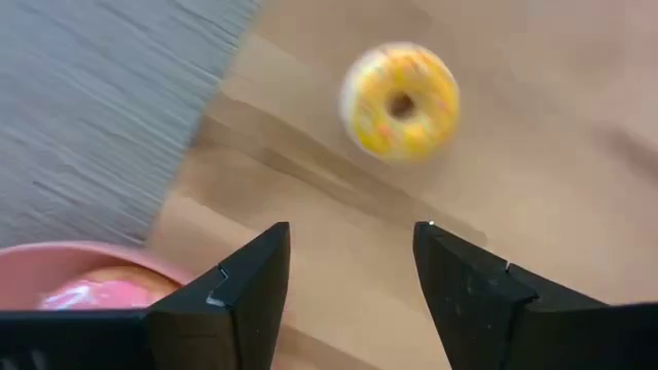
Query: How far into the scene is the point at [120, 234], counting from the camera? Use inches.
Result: Estimated at 7.1 in.
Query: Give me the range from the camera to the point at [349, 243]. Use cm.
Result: 17.5 cm or so.
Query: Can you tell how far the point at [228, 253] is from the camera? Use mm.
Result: Maybe 180 mm.
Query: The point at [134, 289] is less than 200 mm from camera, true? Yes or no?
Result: yes
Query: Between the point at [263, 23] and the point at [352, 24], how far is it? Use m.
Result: I'd say 0.039 m.
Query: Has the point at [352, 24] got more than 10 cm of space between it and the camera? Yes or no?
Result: yes
